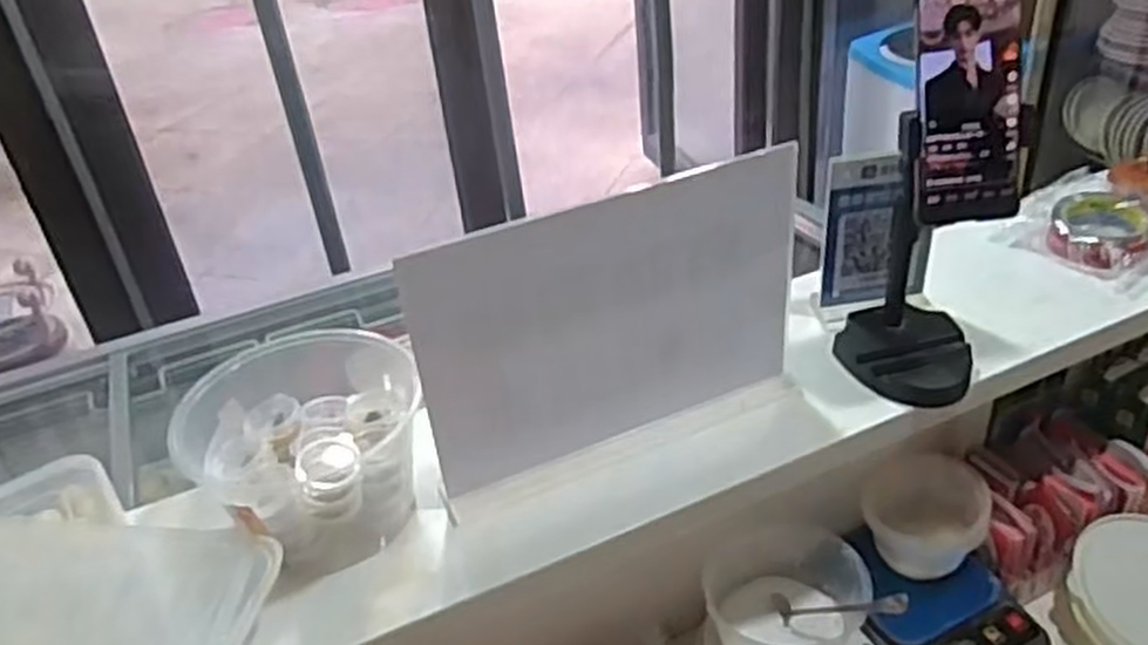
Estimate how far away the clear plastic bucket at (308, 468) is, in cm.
67.5
